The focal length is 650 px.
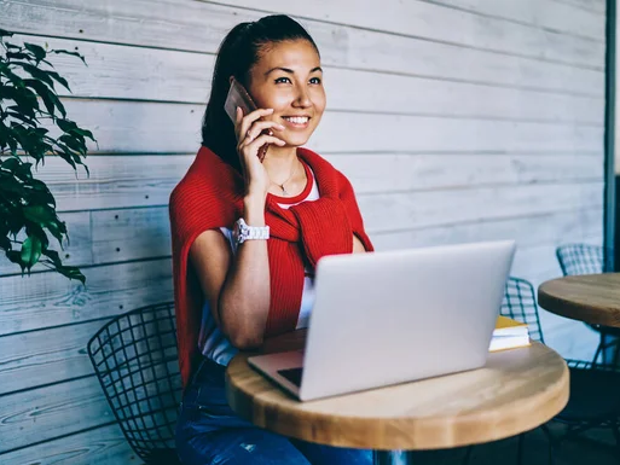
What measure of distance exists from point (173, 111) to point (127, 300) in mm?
614

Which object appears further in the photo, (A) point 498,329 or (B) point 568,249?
(B) point 568,249

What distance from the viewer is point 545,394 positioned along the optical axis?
1055 millimetres

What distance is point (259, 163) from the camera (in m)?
1.48

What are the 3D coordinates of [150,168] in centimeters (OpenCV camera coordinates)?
(-50, -20, 207)

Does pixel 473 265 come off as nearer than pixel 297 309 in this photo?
Yes

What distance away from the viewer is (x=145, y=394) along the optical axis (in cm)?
202

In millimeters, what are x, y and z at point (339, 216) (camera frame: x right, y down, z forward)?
(75, -41, 1688)

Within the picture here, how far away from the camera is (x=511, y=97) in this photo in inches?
129

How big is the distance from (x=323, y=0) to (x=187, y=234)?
1.36 metres

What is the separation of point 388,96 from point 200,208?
4.68 ft

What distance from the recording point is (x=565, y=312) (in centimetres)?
181

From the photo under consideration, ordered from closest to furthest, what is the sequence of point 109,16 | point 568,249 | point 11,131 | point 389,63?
point 11,131, point 109,16, point 389,63, point 568,249

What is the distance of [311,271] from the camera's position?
5.23 feet

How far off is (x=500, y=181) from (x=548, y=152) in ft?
1.56

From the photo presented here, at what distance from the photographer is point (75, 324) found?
1.93m

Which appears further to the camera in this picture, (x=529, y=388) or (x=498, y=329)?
(x=498, y=329)

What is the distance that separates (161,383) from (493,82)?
2121mm

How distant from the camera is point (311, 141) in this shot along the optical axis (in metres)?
2.44

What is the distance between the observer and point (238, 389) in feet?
3.61

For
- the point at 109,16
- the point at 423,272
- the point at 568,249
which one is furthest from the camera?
the point at 568,249

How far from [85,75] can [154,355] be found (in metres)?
0.87

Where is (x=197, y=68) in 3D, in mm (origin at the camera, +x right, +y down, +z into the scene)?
(-367, -536, 2141)
